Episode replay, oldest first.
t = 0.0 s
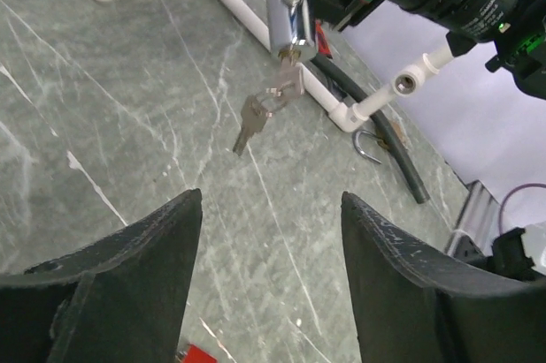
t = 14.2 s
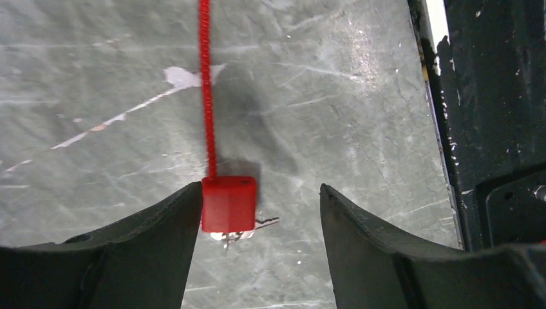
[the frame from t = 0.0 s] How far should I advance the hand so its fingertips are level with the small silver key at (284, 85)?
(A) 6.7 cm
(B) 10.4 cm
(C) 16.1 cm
(A)
